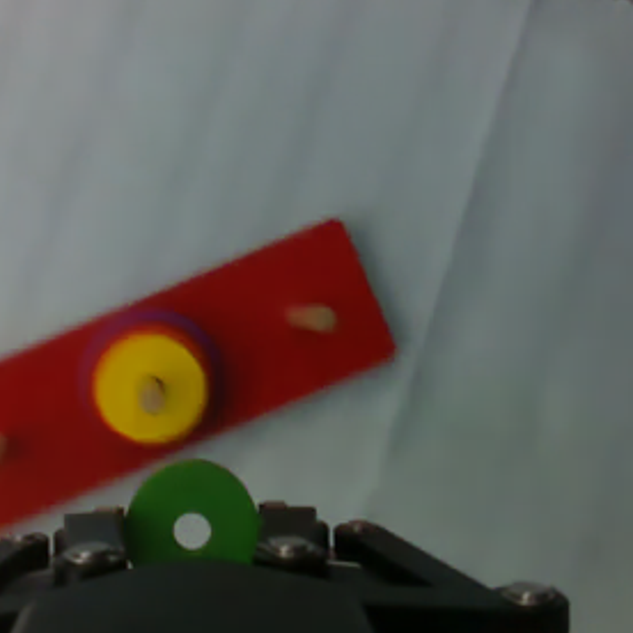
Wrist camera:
**How wide must the gripper open to fit around the yellow disc at <147, 370>? Tell me briefly.**
The width of the yellow disc at <147, 370> is 3.8 cm.

**How far is the red base board at <21, 397> to the yellow disc at <147, 370>? Answer in a sentence.**
A straight line from the red base board at <21, 397> to the yellow disc at <147, 370> would be 5.6 cm long.

**How much distance separates the camera from the red base board at <21, 397>? Answer in a sentence.**
The range from the camera to the red base board at <21, 397> is 37.6 cm.

